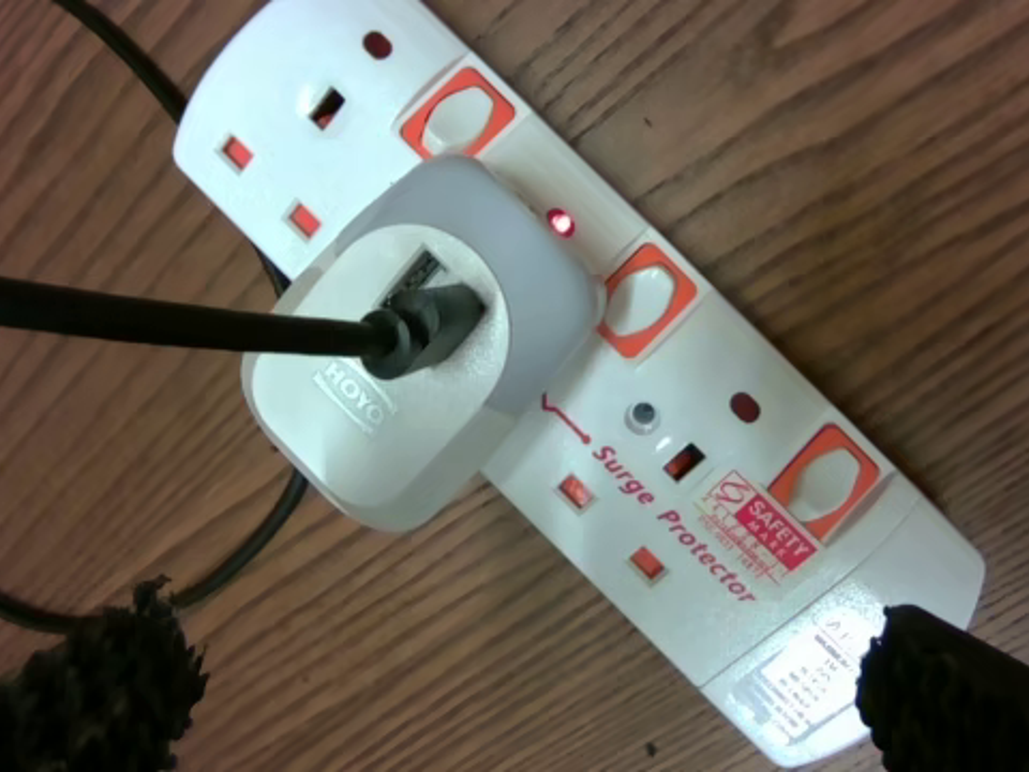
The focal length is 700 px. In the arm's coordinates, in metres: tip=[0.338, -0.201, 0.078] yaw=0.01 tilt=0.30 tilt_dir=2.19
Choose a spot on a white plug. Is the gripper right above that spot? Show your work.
White plug: pixel (389, 440)
Going straight down, the gripper lands at: (591, 495)
Error right in the image ≈ -0.032 m
Error up in the image ≈ 0.019 m
Image right, in the arm's axes = (cos(yaw), sin(yaw)) = (cos(0.01), sin(0.01)) = (1.000, 0.010)
Image up, in the arm's axes = (-sin(yaw), cos(yaw)) = (-0.010, 1.000)
Move = error right * image right + error up * image up = -0.032 * (1.000, 0.010) + 0.019 * (-0.010, 1.000) = (-0.032, 0.019) m
Goal = tip + move = (0.338, -0.201) + (-0.032, 0.019) = (0.306, -0.182) m
Distance to move = sqrt((-0.032)^2 + 0.019^2) = 0.037 m
Lined up (within 0.02 m)? 0.037 >= 0.02, so no
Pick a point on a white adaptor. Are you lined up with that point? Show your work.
White adaptor: pixel (712, 494)
Going straight down, the gripper lands at: (591, 495)
Error right in the image ≈ 0.026 m
Error up in the image ≈ 0.003 m
Image right, in the arm's axes = (cos(yaw), sin(yaw)) = (cos(0.01), sin(0.01)) = (1.000, 0.010)
Image up, in the arm's axes = (-sin(yaw), cos(yaw)) = (-0.010, 1.000)
Move = error right * image right + error up * image up = 0.026 * (1.000, 0.010) + 0.003 * (-0.010, 1.000) = (0.026, 0.003) m
Goal = tip + move = (0.338, -0.201) + (0.026, 0.003) = (0.364, -0.198) m
Distance to move = sqrt(0.026^2 + 0.003^2) = 0.026 m
Lined up (within 0.02 m)? 0.026 >= 0.02, so no
